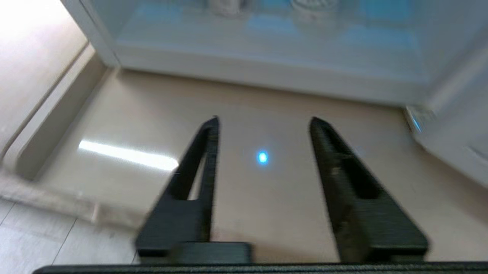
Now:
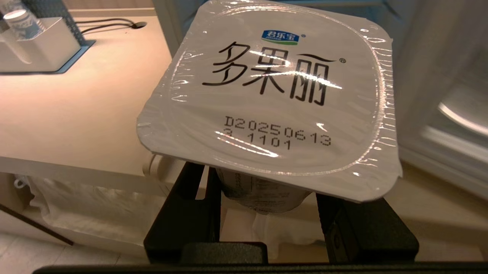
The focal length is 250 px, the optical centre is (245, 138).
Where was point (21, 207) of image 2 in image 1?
out of view
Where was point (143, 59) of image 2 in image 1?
out of view
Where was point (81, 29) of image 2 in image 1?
out of view
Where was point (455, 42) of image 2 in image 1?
out of view
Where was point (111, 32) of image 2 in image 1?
out of view
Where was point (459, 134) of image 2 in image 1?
out of view
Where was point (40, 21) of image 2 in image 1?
out of view
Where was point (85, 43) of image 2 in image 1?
out of view
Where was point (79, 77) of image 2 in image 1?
out of view
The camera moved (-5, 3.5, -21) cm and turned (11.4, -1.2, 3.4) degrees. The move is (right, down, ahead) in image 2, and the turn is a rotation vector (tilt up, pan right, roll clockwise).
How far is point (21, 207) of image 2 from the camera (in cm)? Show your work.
In image 1: out of view, so can't triangulate
Depth by eye: about 100.9 cm
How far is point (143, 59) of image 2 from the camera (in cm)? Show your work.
In image 1: out of view, so can't triangulate
Depth by eye: about 74.1 cm
